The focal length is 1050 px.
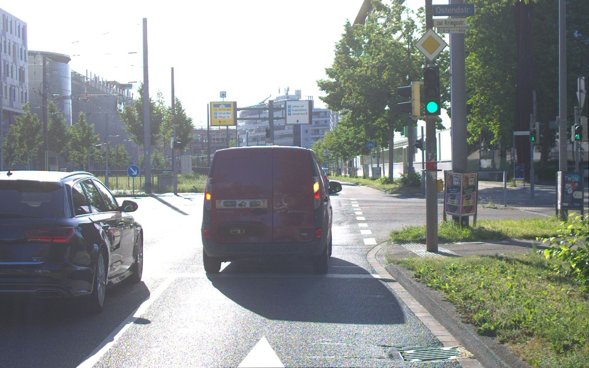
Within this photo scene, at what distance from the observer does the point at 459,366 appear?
318 inches

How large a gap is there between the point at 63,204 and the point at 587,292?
5617mm

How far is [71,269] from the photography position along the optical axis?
9277 mm

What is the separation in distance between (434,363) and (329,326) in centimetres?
190

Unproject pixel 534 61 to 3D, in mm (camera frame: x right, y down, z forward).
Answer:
(14532, -7082, 63010)

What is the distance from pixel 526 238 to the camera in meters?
20.4

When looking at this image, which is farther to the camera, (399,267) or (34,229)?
(399,267)

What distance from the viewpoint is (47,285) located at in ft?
30.0

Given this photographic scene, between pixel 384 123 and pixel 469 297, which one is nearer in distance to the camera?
pixel 469 297

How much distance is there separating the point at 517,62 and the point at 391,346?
65740 mm

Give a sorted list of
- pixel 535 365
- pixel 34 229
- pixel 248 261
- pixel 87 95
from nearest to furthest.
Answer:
pixel 535 365 → pixel 34 229 → pixel 248 261 → pixel 87 95

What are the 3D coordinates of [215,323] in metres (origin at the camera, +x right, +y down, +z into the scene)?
(-0.74, 1.37, 10.10)

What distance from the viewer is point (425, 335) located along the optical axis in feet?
31.4

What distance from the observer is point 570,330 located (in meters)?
7.94

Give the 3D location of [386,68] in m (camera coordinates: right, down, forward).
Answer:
(5.19, -6.12, 58.10)

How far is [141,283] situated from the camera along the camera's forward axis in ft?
42.4

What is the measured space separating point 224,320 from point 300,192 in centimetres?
375

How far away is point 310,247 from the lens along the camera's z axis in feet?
45.5

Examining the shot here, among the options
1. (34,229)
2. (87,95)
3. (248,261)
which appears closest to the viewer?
(34,229)

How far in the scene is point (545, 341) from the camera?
8025mm

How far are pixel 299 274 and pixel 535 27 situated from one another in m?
51.6

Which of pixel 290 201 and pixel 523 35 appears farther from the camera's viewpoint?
pixel 523 35

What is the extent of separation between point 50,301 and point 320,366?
2594 mm
